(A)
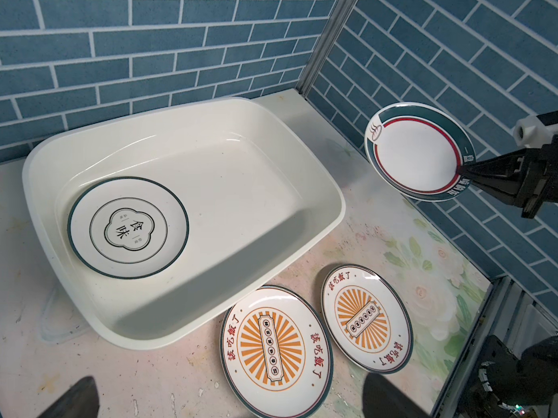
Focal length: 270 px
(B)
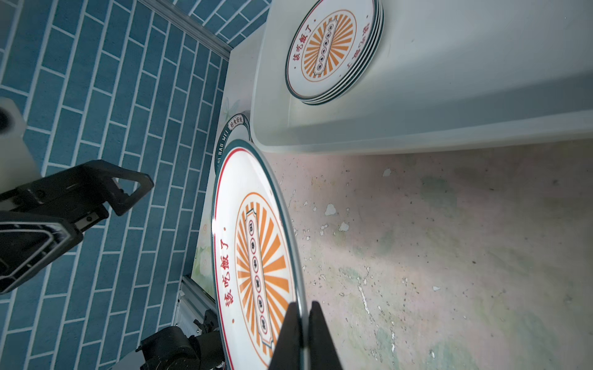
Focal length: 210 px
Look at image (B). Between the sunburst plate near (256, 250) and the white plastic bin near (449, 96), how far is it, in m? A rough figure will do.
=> 0.26 m.
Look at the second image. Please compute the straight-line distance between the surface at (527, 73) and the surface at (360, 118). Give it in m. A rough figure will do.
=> 0.17 m.
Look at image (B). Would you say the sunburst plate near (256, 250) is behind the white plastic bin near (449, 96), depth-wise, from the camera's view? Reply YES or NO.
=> NO.
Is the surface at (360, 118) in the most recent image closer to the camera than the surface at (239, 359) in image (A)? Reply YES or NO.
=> YES.
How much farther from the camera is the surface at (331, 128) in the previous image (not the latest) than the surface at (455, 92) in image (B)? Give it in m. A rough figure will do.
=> 0.61 m.
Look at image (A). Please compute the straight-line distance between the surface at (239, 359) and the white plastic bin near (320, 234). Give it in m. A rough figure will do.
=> 0.22 m.
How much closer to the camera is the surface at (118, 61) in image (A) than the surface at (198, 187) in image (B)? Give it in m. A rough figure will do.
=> 0.26 m.
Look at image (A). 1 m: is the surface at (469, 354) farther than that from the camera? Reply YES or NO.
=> NO.
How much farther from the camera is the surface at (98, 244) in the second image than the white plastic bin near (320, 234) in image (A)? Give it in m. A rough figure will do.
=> 0.07 m.
